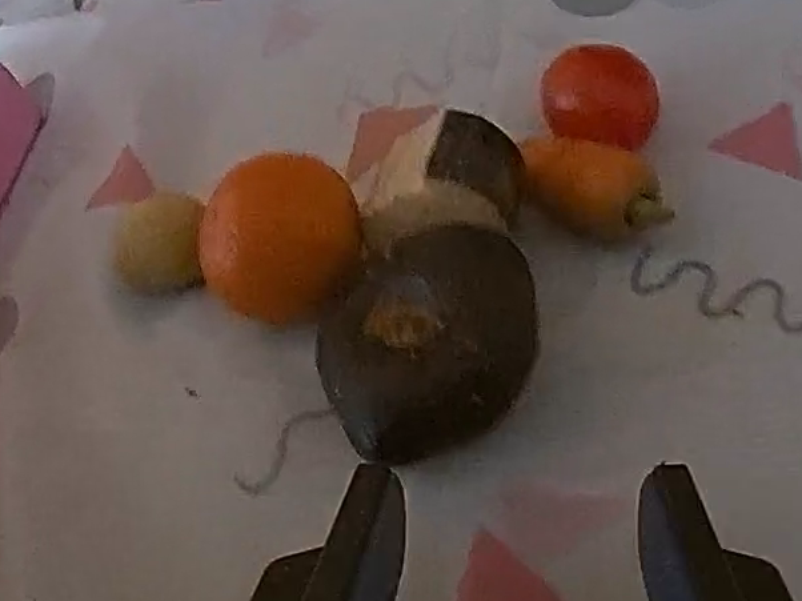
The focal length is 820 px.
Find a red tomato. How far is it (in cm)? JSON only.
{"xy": [600, 92], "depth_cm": 19.3}
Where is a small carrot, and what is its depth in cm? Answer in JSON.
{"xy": [592, 188], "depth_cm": 17.9}
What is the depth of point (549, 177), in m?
0.184
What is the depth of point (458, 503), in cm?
15.4
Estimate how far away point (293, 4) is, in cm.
27.7
